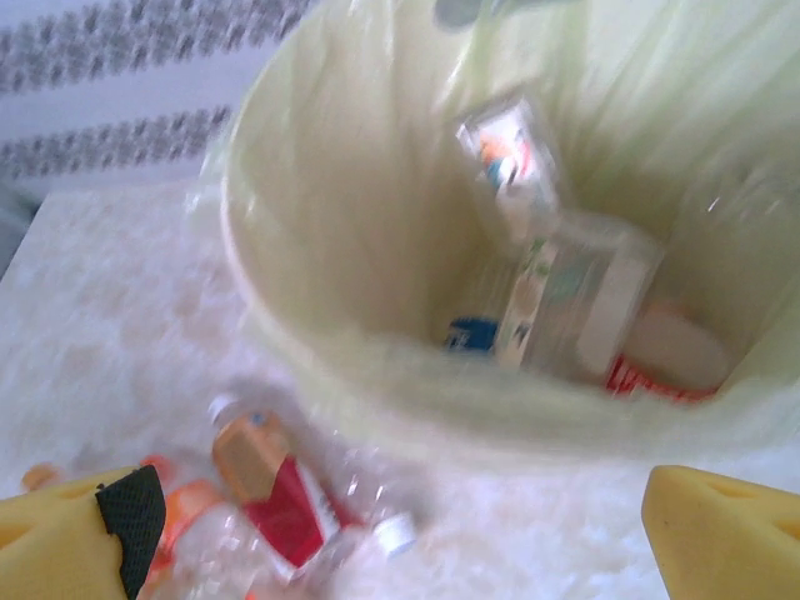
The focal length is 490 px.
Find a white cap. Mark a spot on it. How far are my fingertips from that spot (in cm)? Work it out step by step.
Where the fingertips would meet: pixel (403, 491), depth: about 9.3 cm
White cap: pixel (395, 534), depth: about 36.4 cm
Ahead = object depth - fingertip depth = 36.4 - 9.3 = 27.1 cm
Right of the fingertips: about -0.4 cm
Down from the fingertips: about 13.5 cm
Distance = sqrt(ahead^2 + right^2 + down^2) = sqrt(27.1^2 + (-0.4)^2 + 13.5^2) = 30.3 cm
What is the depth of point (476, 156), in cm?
30.5
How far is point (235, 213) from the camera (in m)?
0.197
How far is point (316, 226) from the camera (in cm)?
26.6
